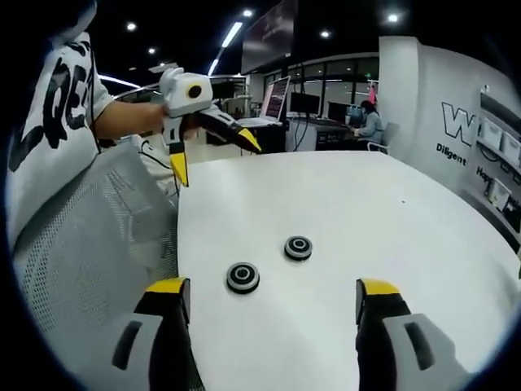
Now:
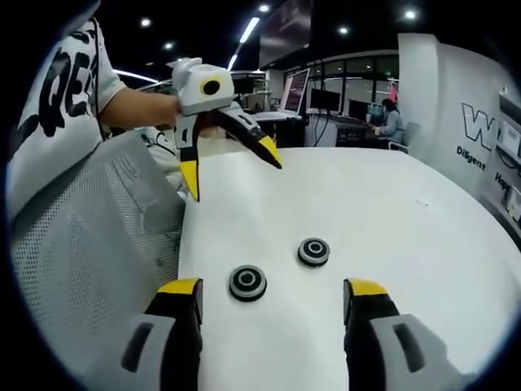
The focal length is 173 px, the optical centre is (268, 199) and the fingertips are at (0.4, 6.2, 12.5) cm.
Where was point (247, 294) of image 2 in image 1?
[243, 286]
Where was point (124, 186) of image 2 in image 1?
[119, 196]
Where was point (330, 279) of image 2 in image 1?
[315, 272]
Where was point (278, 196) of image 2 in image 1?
[263, 198]
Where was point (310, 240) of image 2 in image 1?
[294, 238]
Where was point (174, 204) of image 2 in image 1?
[166, 210]
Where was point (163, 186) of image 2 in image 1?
[155, 193]
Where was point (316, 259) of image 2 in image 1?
[300, 253]
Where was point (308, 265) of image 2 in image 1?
[293, 259]
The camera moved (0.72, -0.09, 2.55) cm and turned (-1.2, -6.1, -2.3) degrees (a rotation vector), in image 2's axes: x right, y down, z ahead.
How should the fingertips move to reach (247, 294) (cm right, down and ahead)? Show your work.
In image 1: (243, 286)
Lens distortion: significant, but it mostly cancels in the depth
Without the rotation = (243, 286) rotated by (1.2, 6.1, 2.3) degrees = (258, 280)
Shift in y = 280 − 294 = -14 px
Pixels from centre = 280 − 199 = 81 px
Depth = (focal length × move down − pixels from centre × move ahead) ÷ shift = (173 × (-0.09) − 81 × 2.55) ÷ (-14) = (-15.57 − 206.55) ÷ (-14) = -222.12 ÷ (-14) = 15.9 cm
Right of the camera ≈ -2.2 cm
Down from the camera ≈ 9.8 cm
From the fingertips = (right, down, depth) − fingertips = (-2.2, 9.8, 15.9) − (0.4, 6.2, 12.5) = (-2.6, 3.6, 3.4) cm
Between the fingers? no
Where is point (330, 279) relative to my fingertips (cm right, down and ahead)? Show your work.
In image 1: (315, 272)
Lens distortion: too large to triangulate
Depth by eye ≈ 19.1 cm
Right of the camera ≈ 7.9 cm
Down from the camera ≈ 10.1 cm
From the fingertips = (right, down, depth) − fingertips = (7.9, 10.1, 19.1) − (0.4, 6.2, 12.5) = (7.5, 3.9, 6.6) cm
Between the fingers? no
